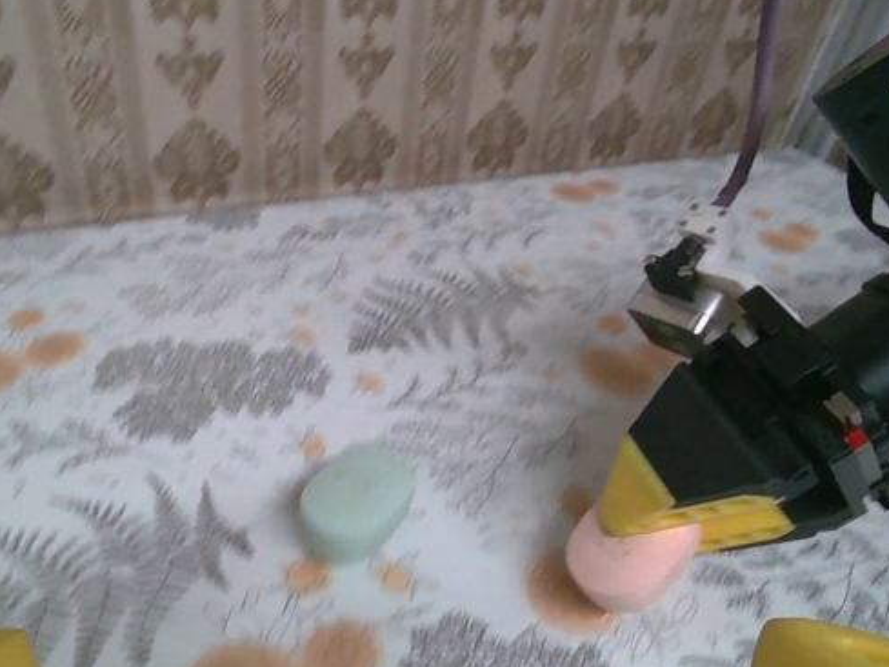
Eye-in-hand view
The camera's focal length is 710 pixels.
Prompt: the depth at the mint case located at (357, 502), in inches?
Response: approximately 12.0 in

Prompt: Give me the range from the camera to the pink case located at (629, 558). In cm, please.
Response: approximately 28.2 cm

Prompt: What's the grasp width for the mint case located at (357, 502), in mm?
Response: approximately 42 mm

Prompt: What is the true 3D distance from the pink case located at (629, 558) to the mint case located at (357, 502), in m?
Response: approximately 0.114 m

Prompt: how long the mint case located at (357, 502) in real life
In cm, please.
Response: approximately 6.1 cm

